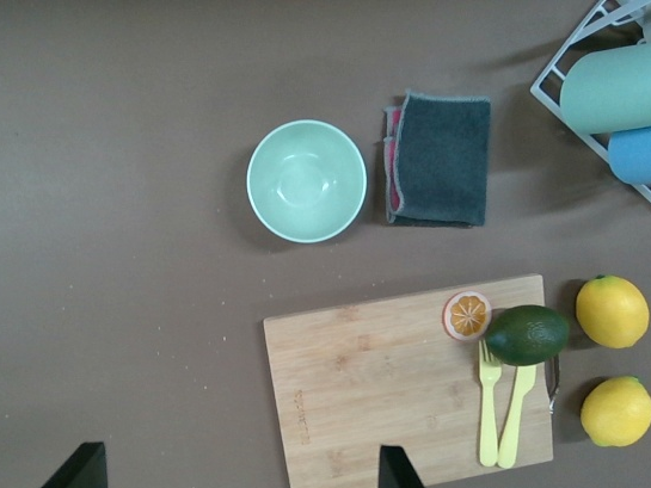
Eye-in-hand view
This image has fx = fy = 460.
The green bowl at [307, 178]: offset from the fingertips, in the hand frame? Right by 46 millimeters, up by 139 millimeters, forward by 352 millimeters.
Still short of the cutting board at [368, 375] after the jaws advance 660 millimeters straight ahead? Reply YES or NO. NO.
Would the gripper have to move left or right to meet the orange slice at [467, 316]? Right.
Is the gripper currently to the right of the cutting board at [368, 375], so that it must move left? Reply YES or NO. NO.
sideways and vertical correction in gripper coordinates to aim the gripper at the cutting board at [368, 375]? Right by 119 millimeters, down by 84 millimeters.
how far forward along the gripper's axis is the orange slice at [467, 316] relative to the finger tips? ~364 millimeters.
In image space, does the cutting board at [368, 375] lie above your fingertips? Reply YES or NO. YES.
